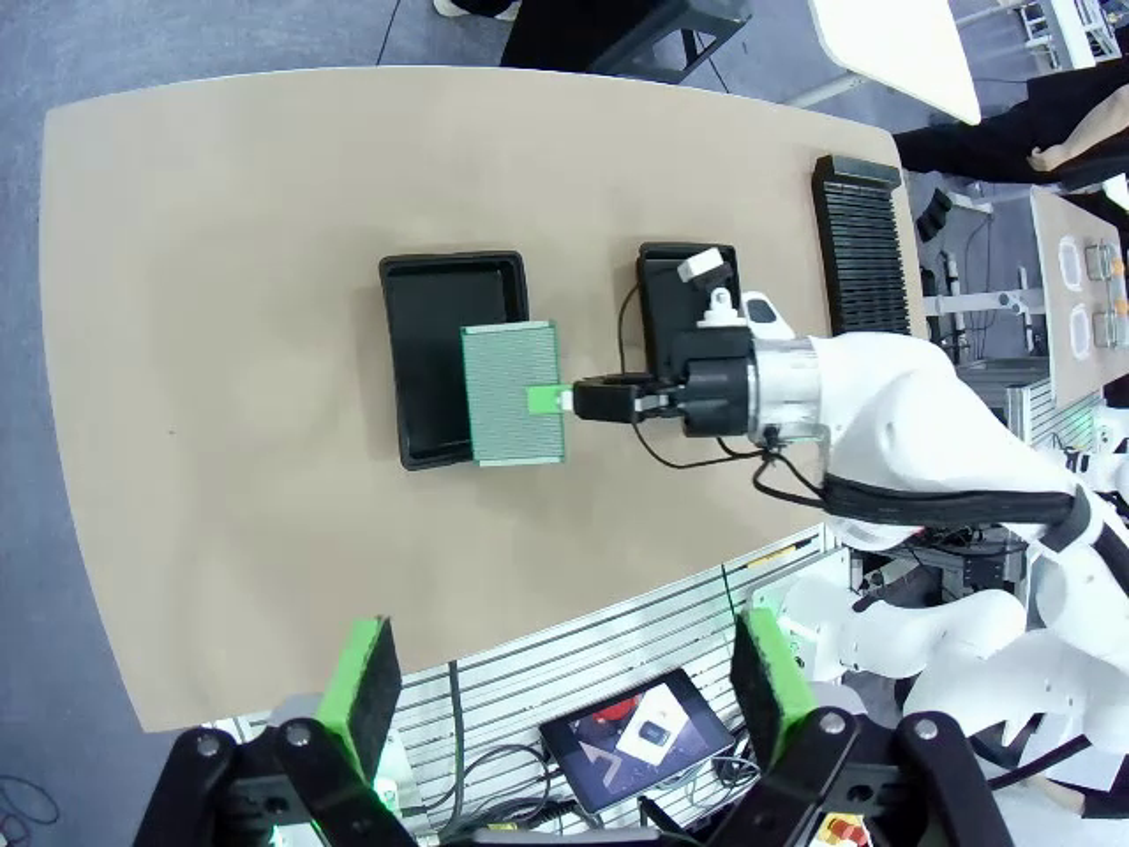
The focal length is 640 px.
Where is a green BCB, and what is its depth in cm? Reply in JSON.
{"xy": [512, 390], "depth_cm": 52.6}
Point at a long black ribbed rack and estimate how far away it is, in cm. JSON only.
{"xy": [861, 239], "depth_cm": 83.5}
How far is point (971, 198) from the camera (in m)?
2.603
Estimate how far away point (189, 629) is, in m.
0.492
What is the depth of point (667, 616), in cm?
90.3
